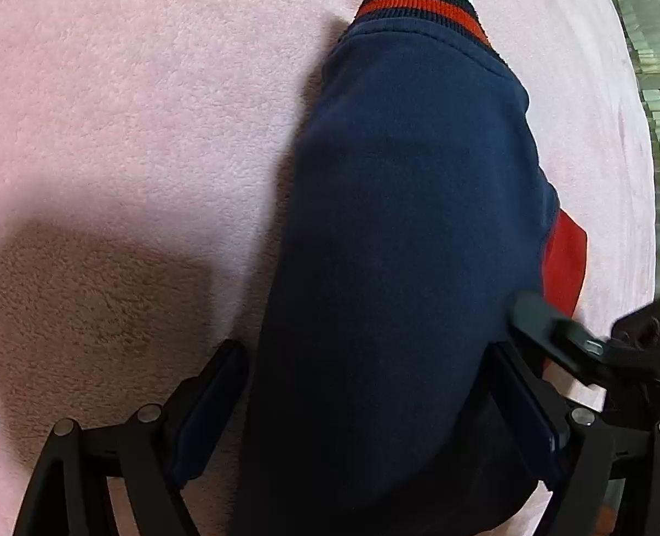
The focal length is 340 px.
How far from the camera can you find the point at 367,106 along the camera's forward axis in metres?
0.085

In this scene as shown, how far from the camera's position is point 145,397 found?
0.310ft

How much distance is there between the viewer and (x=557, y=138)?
174 mm

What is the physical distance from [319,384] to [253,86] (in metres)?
0.098

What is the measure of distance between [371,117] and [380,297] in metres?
0.048

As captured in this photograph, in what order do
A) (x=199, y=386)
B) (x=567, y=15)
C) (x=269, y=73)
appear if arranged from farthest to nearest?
(x=567, y=15), (x=269, y=73), (x=199, y=386)

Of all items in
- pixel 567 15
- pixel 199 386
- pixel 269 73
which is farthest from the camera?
pixel 567 15

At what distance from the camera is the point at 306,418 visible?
0.286ft

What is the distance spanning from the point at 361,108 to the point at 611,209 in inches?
11.15

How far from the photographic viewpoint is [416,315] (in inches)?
3.42

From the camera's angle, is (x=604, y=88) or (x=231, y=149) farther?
(x=604, y=88)

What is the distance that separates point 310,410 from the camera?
87 mm

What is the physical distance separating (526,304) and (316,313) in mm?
73

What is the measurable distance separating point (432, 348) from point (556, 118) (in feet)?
0.643

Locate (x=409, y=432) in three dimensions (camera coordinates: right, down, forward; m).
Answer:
(0.022, 0.048, 0.087)

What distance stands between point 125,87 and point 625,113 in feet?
1.655

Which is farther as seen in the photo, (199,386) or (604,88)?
(604,88)

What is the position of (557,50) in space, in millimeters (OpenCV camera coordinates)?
(179, -176, 182)

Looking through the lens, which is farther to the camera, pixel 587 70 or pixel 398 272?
pixel 587 70

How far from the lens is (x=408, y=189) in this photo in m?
0.085

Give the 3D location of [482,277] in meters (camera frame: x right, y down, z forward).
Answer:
(0.045, 0.003, 0.093)

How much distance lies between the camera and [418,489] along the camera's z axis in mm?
90

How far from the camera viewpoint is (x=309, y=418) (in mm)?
87
